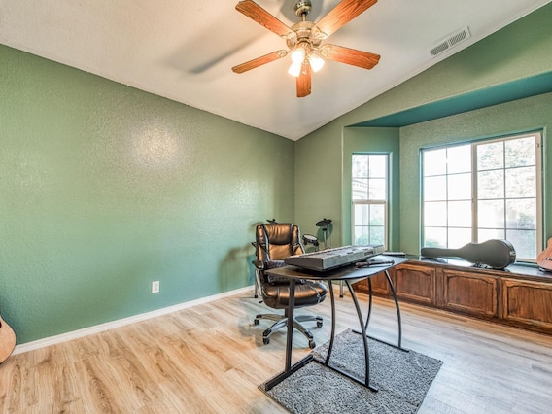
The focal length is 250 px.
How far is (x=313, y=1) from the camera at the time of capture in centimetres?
201

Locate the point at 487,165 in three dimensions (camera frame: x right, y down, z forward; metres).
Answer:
(2.67, -0.52, 3.26)

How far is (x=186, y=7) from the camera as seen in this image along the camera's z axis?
191cm

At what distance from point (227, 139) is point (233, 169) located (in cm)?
42

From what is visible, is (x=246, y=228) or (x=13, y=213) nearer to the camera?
(x=13, y=213)

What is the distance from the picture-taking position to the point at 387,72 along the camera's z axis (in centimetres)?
303

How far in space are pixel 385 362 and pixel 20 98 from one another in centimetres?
366

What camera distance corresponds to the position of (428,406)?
154cm

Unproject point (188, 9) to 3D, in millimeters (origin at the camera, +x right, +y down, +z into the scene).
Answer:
(-684, -1528, 1931)

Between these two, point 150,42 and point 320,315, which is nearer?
point 150,42

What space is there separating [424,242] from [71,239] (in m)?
4.26

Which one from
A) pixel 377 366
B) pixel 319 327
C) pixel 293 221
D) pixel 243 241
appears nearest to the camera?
pixel 377 366

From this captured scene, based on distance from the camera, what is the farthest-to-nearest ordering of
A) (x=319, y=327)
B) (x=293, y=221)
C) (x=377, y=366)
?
1. (x=293, y=221)
2. (x=319, y=327)
3. (x=377, y=366)

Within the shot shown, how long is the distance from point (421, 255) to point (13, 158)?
4454mm

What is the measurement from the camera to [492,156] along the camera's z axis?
322cm

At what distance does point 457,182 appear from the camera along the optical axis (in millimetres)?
3483

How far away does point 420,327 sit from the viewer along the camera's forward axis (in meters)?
2.57

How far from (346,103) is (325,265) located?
2.80 metres

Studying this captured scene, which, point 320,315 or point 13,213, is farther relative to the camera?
point 320,315

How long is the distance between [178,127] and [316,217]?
242 centimetres

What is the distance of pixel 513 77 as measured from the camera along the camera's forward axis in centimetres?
249

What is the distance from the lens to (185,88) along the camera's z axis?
2811mm

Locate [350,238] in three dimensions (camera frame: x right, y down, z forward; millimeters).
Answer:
(1113, 477, 3830)
